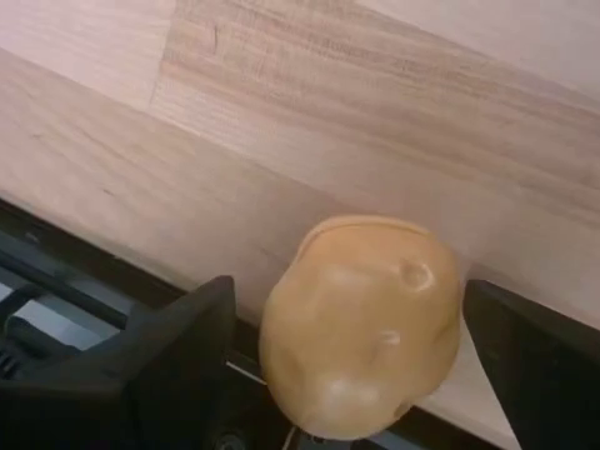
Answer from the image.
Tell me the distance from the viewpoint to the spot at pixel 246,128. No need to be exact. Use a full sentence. The spot at pixel 246,128 is at a depth of 11 cm.
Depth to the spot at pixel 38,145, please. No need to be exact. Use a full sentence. From the lens, the spot at pixel 38,145 is about 13 cm away.
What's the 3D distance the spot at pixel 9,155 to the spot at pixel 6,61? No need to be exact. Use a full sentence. The real-world distance between the spot at pixel 9,155 and the spot at pixel 6,61 is approximately 3 cm.
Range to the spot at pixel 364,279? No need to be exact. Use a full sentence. The depth of the spot at pixel 364,279 is 8 cm.
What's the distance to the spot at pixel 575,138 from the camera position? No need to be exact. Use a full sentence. The scene depth at the spot at pixel 575,138 is 9 cm.
